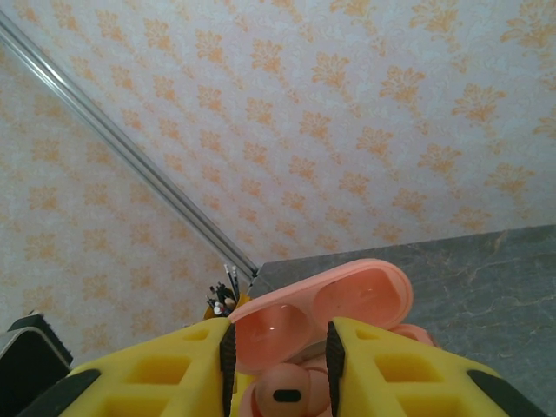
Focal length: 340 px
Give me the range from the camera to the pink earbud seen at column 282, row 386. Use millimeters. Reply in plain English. About 101 millimetres.
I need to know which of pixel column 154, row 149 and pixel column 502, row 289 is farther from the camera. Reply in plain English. Pixel column 154, row 149 is further.
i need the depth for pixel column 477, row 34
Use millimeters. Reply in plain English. The camera is 363 millimetres from pixel column 477, row 34.
